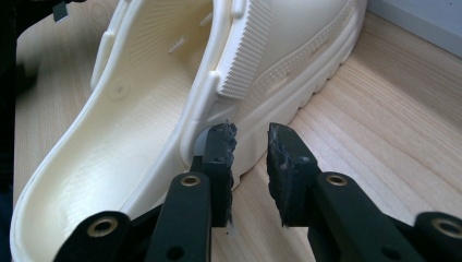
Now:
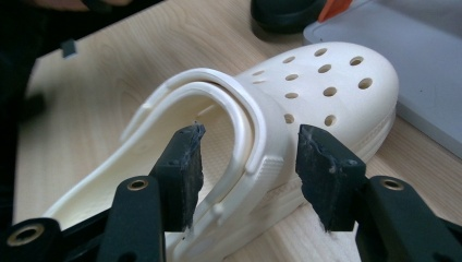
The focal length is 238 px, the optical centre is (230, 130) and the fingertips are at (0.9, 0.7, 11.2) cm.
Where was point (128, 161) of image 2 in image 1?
[105, 109]
